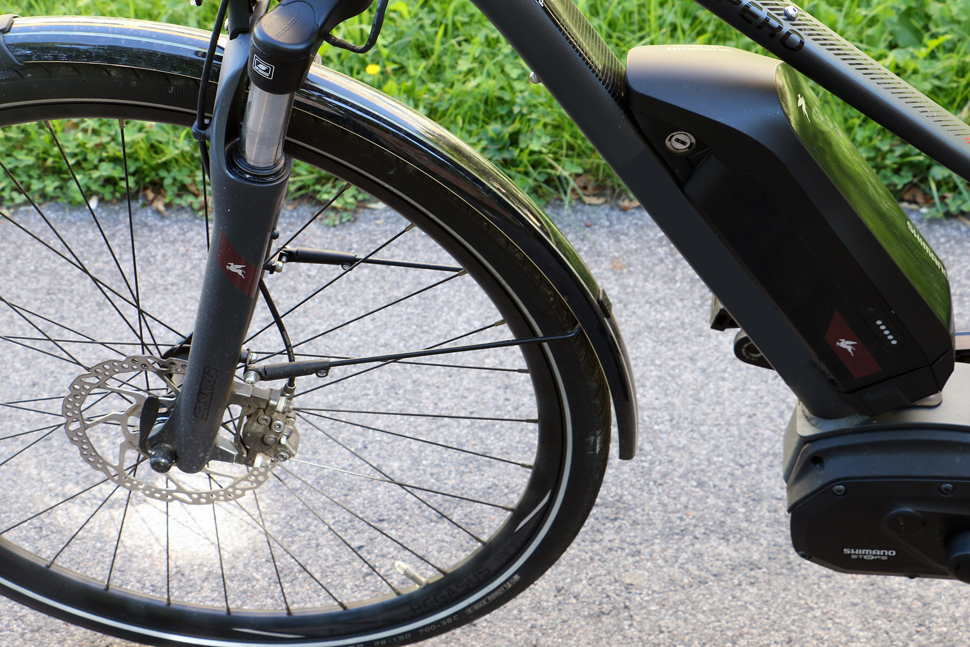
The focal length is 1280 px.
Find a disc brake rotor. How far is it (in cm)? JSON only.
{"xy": [127, 434], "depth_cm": 104.7}
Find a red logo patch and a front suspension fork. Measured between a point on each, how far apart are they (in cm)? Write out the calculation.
Red logo patch: pixel (237, 267), depth ≈ 88.9 cm
Front suspension fork: pixel (225, 270), depth ≈ 89.2 cm
Offset in the image plane ≈ 0.9 cm
Depth offset = 89.2 - 88.9 = 0.3 cm
Total distance = √(offset in the image plane² + depth offset²) = √(0.9² + 0.3²) = 0.9 cm
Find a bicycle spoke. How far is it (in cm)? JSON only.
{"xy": [415, 364], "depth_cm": 112.2}
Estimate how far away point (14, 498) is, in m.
1.36
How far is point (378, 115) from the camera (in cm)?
88.9
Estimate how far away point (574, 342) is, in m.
0.95
